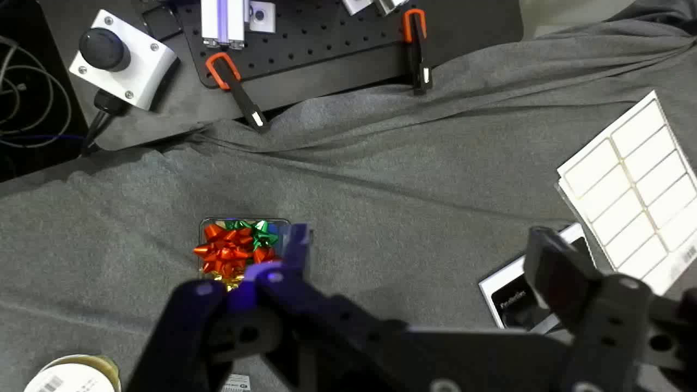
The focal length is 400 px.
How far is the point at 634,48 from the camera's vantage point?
0.609m

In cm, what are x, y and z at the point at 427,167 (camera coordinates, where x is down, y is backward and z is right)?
(-4.4, -58.1, 11.4)

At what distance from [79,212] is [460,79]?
0.517 meters

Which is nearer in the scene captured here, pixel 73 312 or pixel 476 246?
pixel 73 312

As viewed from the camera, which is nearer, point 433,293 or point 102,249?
point 102,249

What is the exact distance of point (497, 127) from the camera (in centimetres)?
59.9

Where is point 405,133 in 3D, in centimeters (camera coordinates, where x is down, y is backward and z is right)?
(-9.1, -56.4, 8.0)

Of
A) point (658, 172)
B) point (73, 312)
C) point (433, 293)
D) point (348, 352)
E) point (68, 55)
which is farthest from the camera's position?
point (658, 172)

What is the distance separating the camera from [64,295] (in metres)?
0.487

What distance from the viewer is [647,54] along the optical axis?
625 mm

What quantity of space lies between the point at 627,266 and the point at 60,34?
0.893 m

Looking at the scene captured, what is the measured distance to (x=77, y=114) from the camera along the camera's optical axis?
481 millimetres

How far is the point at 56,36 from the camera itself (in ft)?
1.467

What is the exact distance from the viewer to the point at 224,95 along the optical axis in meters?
0.502

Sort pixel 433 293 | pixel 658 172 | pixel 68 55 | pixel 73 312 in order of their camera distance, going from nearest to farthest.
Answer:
pixel 68 55 < pixel 73 312 < pixel 433 293 < pixel 658 172

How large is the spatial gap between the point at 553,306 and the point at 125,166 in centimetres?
49.6

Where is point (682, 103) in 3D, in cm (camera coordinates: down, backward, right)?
(-15.8, -67.2, 56.0)

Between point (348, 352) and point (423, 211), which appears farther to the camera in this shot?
point (423, 211)

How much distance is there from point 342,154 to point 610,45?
438 millimetres

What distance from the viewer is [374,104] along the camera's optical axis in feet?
1.727

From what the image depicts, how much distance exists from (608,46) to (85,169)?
0.740 meters

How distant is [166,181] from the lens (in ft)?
1.644

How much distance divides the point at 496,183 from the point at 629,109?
262mm
